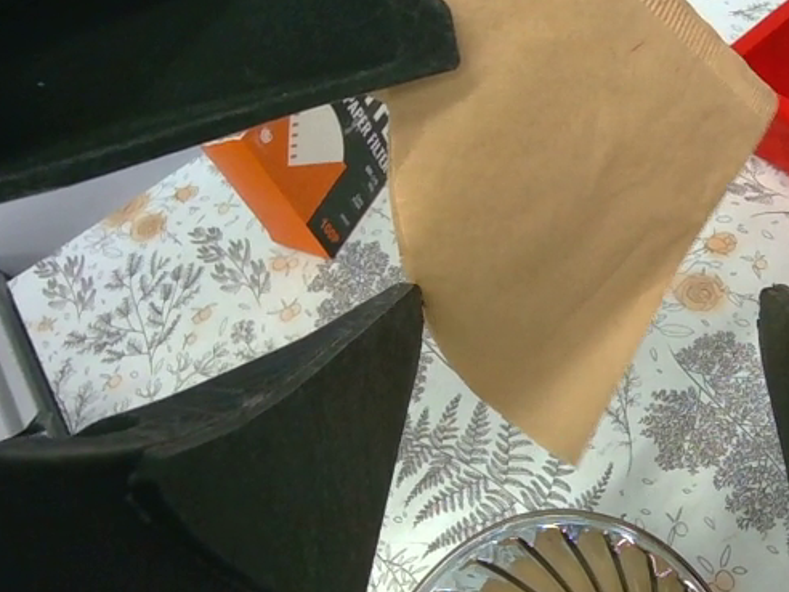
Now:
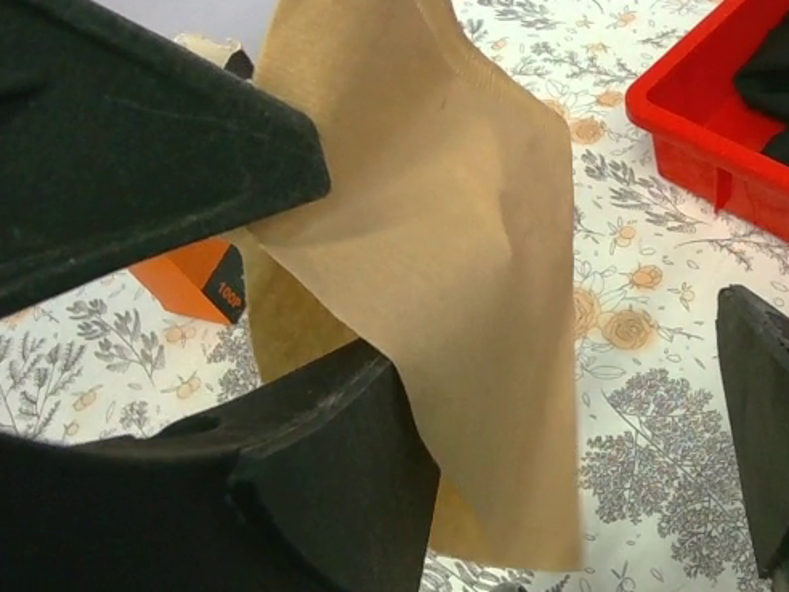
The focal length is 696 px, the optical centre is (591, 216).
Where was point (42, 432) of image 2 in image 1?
[166, 339]
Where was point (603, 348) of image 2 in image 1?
[674, 308]
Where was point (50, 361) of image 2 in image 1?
[174, 278]
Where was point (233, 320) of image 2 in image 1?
[331, 254]
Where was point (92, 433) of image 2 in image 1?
[207, 344]
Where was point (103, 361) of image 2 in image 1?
[218, 282]
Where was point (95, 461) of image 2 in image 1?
on the gripper
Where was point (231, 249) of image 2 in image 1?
[334, 189]
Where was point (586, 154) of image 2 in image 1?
hidden
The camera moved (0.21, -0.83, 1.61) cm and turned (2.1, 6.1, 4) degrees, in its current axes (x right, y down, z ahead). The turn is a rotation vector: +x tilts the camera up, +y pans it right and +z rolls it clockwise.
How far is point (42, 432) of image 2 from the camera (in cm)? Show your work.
Match in image 1: (166, 339)
Lens distortion: too large to triangulate
Depth by eye ≈ 42.8 cm
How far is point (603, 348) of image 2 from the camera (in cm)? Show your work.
Match in image 1: (674, 308)
Lens distortion: small
Corrected for the turn = (674, 308) rotated by (-2.1, -6.1, -4) degrees = (607, 330)
Disparity in y = 330 − 348 = -18 px
Pixels from centre = 330 − 216 = 114 px
Depth = (focal length × move down − pixels from centre × move ahead) / disparity = (696 × (-0.83) − 114 × 1.61) / (-18) = (-577.68 − 183.54) / (-18) = -761.22 / (-18) = 42.3 cm
